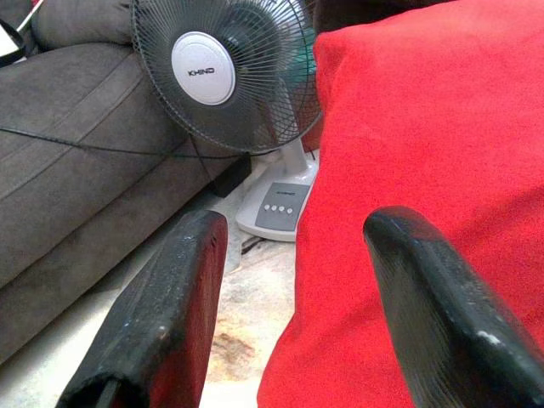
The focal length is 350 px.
the spot at pixel x=524, y=87 z-depth (mm):
179
the spot at pixel x=14, y=291 z-depth (mm):
554
the spot at pixel x=475, y=180 z-depth (mm):
168
the spot at pixel x=136, y=82 z-depth (mm):
592
